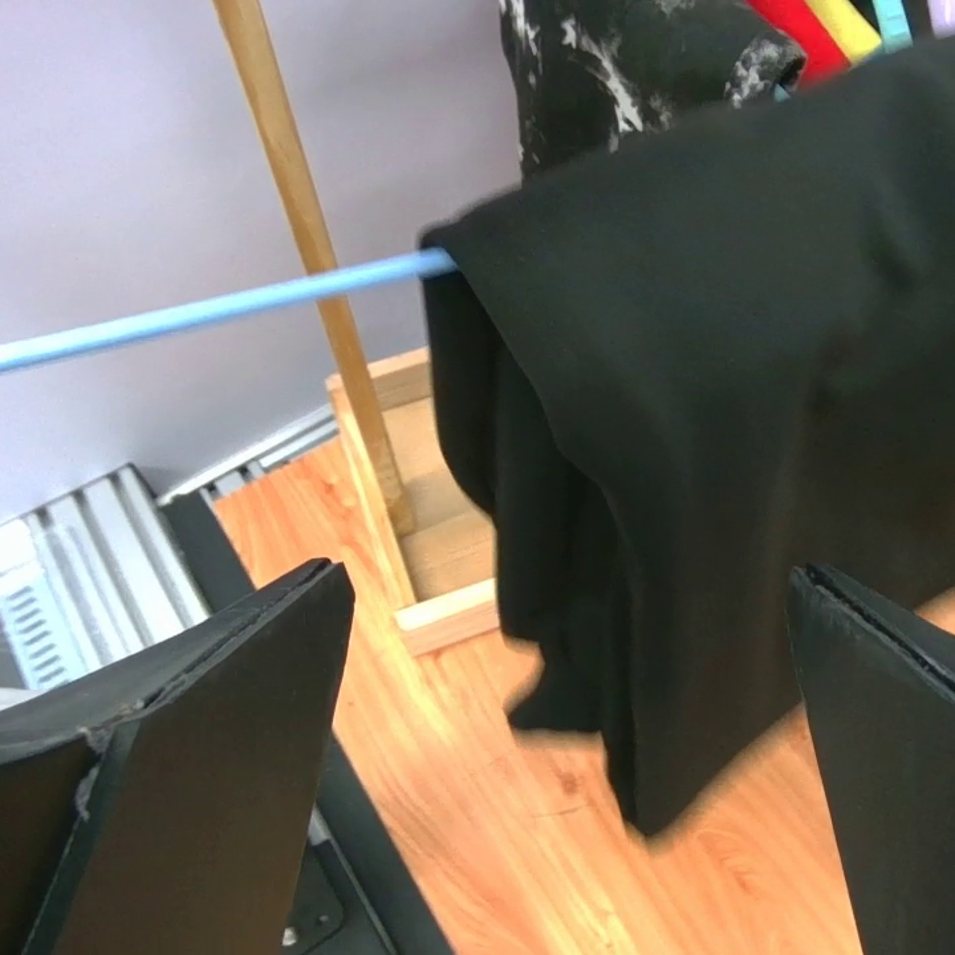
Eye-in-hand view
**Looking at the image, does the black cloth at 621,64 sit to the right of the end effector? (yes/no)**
yes

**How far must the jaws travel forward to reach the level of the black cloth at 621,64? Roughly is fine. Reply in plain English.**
The gripper's remaining advance to be level with the black cloth at 621,64 is 32 cm.

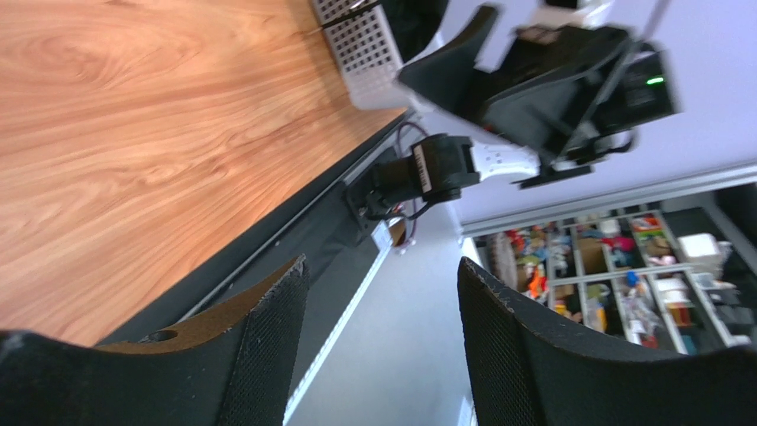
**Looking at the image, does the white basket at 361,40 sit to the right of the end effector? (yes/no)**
no

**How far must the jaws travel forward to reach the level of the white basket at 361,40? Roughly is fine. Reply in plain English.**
The gripper's remaining advance to be level with the white basket at 361,40 is 43 cm.

